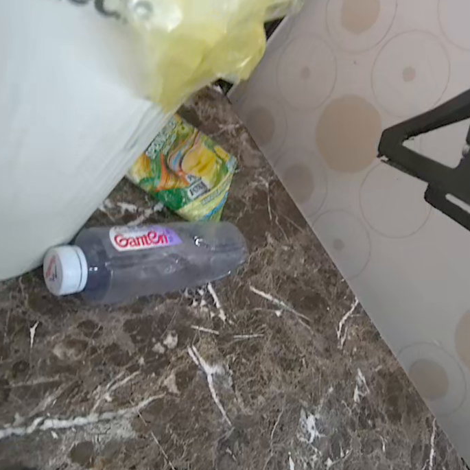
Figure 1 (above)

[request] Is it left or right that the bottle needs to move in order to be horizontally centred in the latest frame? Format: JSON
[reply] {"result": "right"}
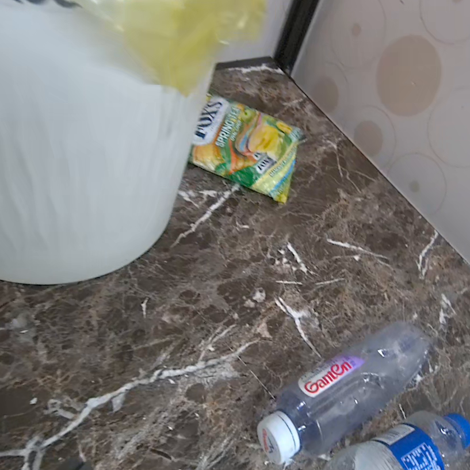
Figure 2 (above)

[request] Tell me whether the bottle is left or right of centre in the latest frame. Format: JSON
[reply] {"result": "right"}
